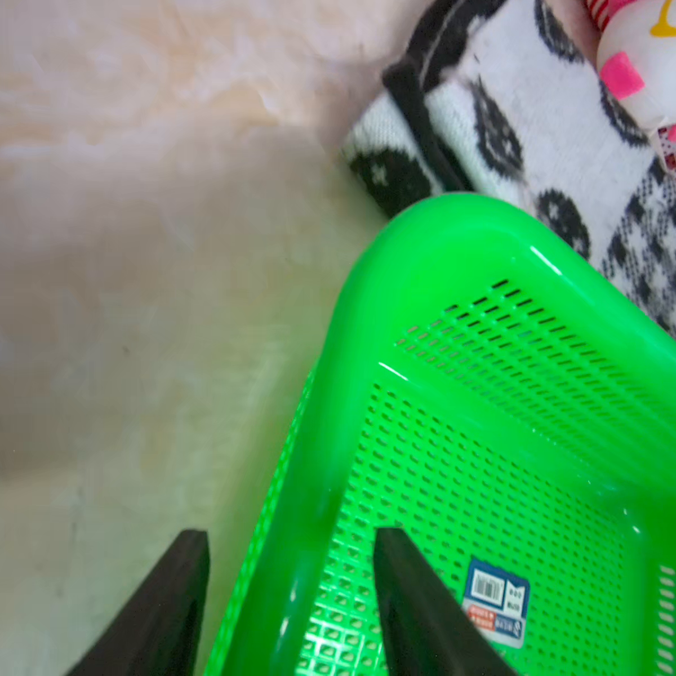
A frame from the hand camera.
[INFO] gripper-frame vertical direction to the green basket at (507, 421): down
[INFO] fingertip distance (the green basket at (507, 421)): 7.0 inches
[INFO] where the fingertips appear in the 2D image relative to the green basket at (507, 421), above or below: below
